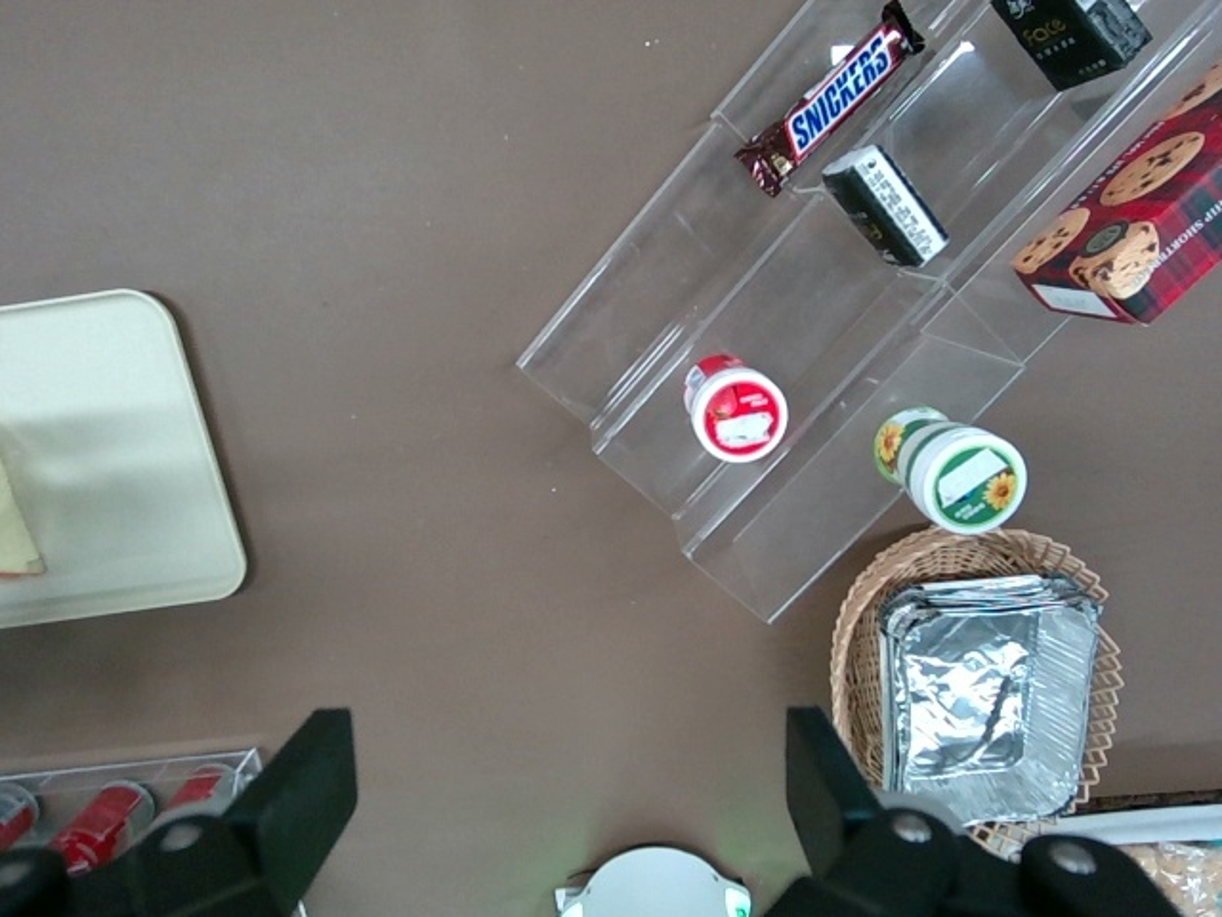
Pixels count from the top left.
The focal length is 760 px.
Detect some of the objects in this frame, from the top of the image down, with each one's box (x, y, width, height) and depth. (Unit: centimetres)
- clear acrylic stepped shelf: [519, 0, 703, 621]; 57.8 cm
- chocolate bar: [735, 0, 189, 197]; 46.7 cm
- chocolate bar: [823, 145, 126, 122]; 40.4 cm
- round wicker basket: [831, 529, 292, 329]; 63.4 cm
- foil-covered tray: [880, 575, 222, 248]; 60.8 cm

